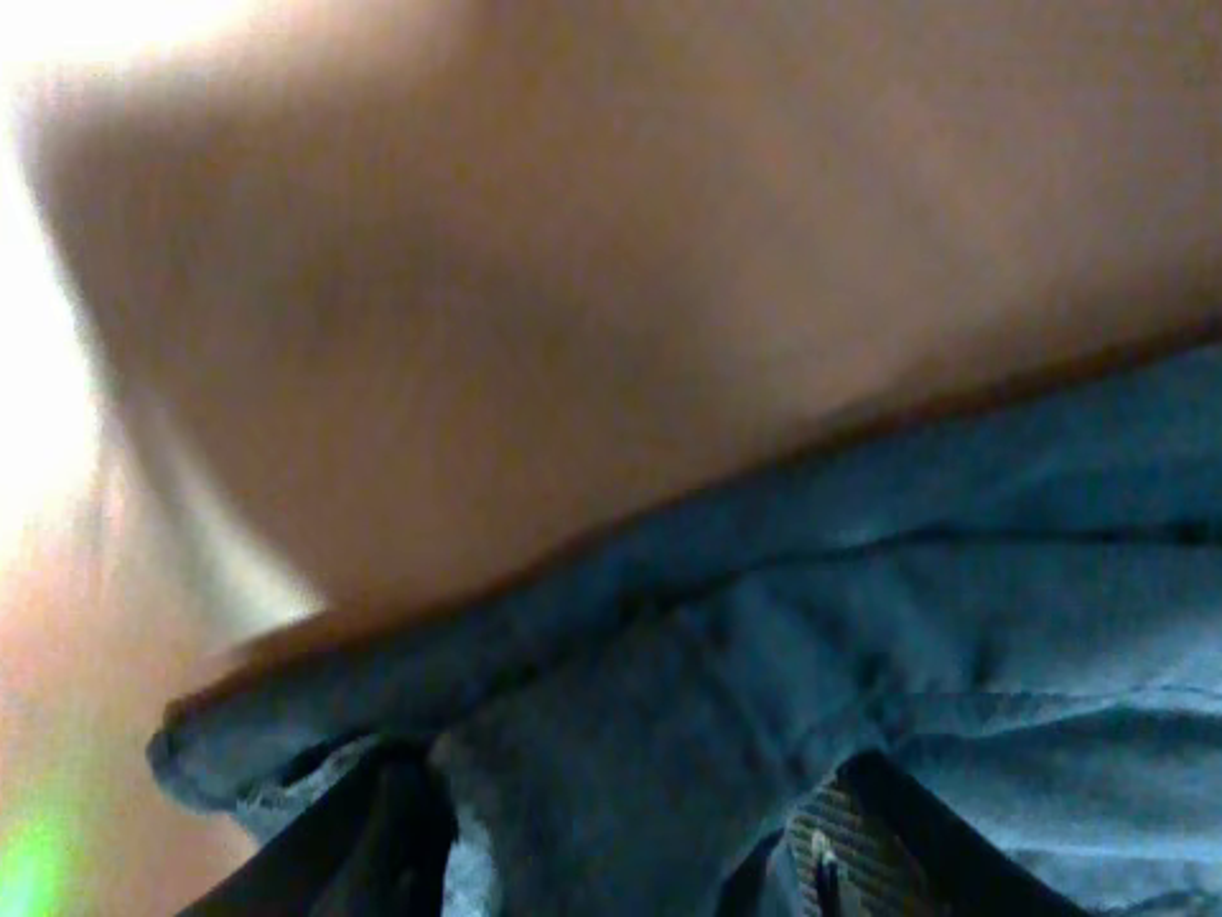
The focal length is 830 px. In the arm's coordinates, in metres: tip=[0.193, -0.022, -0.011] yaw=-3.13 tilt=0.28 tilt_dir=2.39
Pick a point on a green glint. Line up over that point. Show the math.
Green glint: pixel (21, 882)
Going straight down, the gripper lands at: (611, 752)
Offset right in the image ≈ -0.072 m
Offset up in the image ≈ -0.016 m
Image right, in the arm's axes = (cos(yaw), sin(yaw)) = (cos(-3.13), sin(-3.13)) = (-1.000, -0.012)
Image up, in the arm's axes = (-sin(yaw), cos(yaw)) = (0.012, -1.000)
Move = offset right × image right + offset up × image up = -0.072 × (-1.000, -0.012) + (-0.016) × (0.012, -1.000) = (0.072, 0.017) m
New position = tip + move = (0.193, -0.022) + (0.072, 0.017) = (0.265, -0.005) m
Length of the move = √(0.072² + 0.017²) = 0.074 m
Lined up to begin with (within 0.02 m)? 0.074 ≥ 0.02, so no
